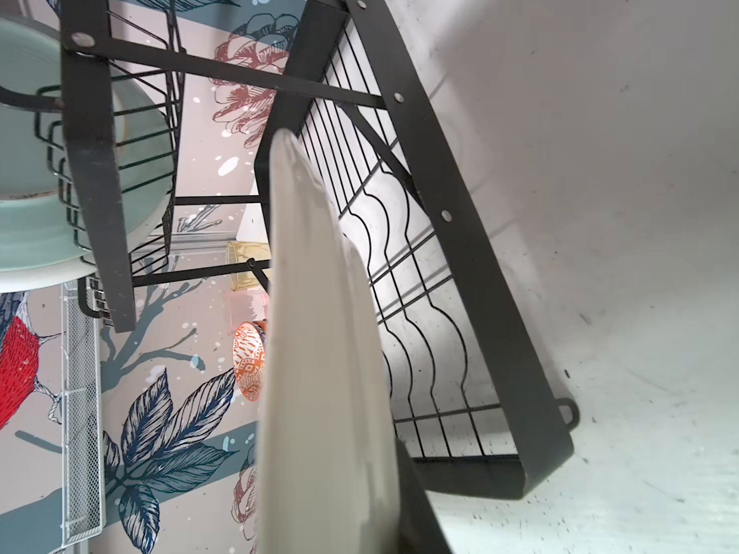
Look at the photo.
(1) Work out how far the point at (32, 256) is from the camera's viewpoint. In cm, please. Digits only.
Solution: 20
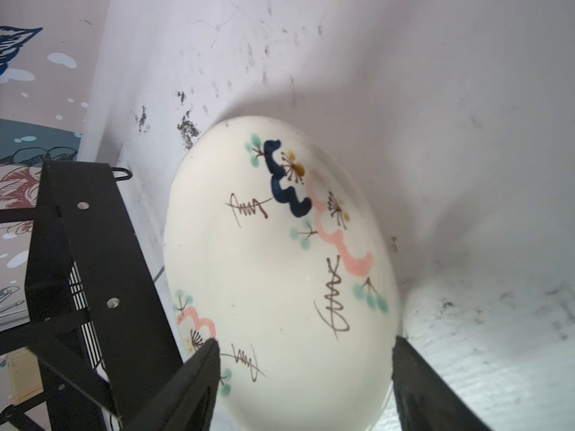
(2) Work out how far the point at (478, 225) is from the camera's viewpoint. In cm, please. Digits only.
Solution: 10
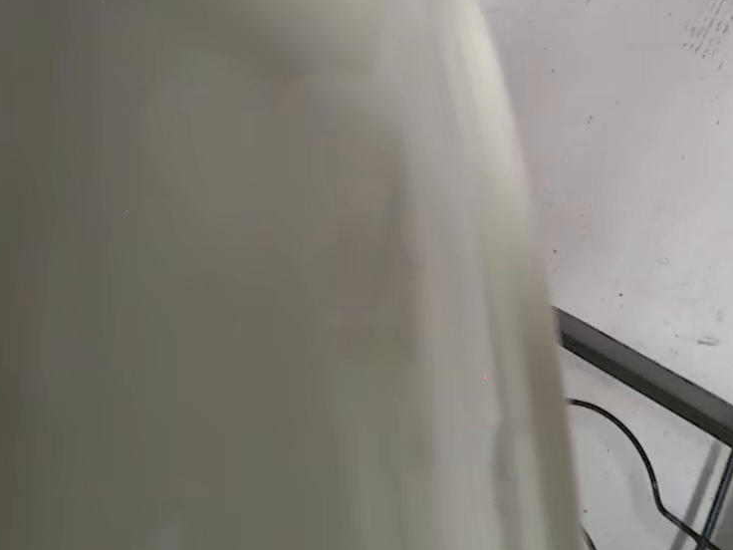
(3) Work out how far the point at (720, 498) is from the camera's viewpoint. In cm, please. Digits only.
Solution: 22
